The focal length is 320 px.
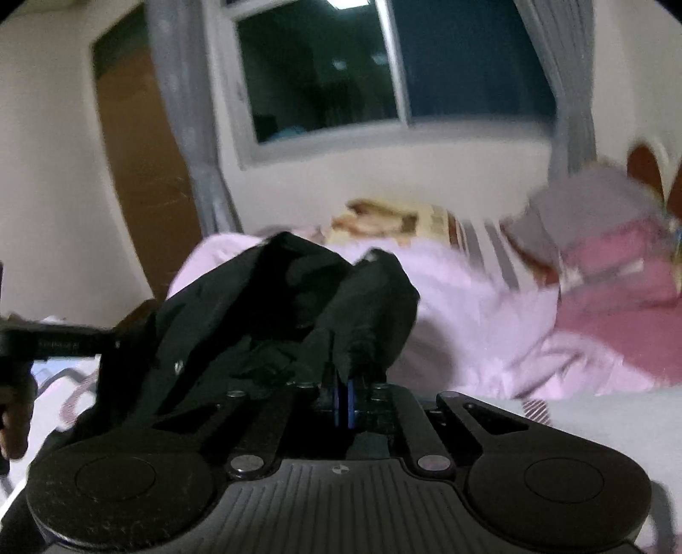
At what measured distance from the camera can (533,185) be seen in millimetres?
1198

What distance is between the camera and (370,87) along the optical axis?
1.235 metres

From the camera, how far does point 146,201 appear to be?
1.756 meters

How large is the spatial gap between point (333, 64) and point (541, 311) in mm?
1394

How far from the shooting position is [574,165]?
103.1 cm

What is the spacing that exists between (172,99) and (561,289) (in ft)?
6.070

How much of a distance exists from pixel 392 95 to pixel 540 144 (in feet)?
2.323

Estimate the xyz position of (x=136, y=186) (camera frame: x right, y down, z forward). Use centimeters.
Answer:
(-137.8, -74.6, 171.5)

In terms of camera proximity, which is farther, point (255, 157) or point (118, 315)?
point (118, 315)

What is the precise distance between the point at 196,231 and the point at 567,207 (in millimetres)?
1889

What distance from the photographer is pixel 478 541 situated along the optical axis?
37 millimetres

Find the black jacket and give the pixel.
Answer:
(298, 306)

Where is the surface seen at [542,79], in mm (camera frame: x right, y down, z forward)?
(891, -973, 959)

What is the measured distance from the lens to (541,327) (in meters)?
0.445

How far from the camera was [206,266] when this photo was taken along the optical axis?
2.879 ft

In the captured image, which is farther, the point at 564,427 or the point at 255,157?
the point at 255,157

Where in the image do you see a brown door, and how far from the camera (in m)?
(140, 148), 1.561 m

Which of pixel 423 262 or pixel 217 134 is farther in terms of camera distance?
pixel 217 134

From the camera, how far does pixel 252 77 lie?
1310mm
